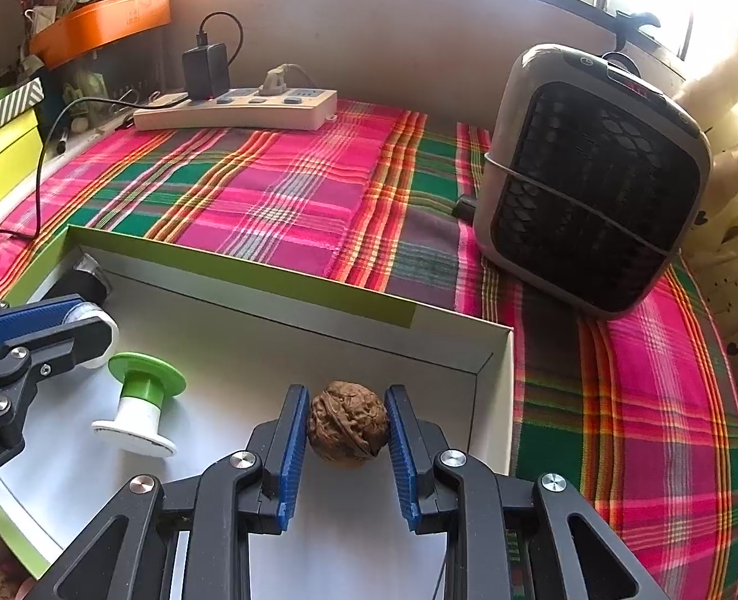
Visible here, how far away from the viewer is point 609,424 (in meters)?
0.131

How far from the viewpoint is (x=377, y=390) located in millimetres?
134

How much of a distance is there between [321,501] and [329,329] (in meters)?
0.070

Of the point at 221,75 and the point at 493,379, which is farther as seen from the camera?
the point at 221,75

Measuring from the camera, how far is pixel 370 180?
0.243 meters

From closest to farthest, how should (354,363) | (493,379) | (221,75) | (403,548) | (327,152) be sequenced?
(403,548) → (493,379) → (354,363) → (327,152) → (221,75)

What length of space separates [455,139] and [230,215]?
0.247 m

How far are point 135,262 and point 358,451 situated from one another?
0.143 metres

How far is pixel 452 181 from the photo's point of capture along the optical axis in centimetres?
25.6

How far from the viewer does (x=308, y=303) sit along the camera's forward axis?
0.133 m

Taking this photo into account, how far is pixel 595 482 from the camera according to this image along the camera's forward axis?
0.112 m

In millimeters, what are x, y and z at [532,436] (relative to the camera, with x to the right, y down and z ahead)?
(73, 59, 127)

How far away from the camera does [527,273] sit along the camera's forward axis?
17.1cm

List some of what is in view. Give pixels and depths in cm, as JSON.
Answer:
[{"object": "power strip", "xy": [236, 110], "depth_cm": 29.1}, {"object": "grey fan heater", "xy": [592, 179], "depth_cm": 12.2}, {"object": "brown walnut", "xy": [348, 423], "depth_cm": 10.2}]

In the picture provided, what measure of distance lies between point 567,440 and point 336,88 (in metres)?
0.484

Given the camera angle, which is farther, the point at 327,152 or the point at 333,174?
the point at 327,152

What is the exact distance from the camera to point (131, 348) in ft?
0.430

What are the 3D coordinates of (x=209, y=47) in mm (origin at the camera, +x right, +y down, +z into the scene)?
(-166, -281, 262)
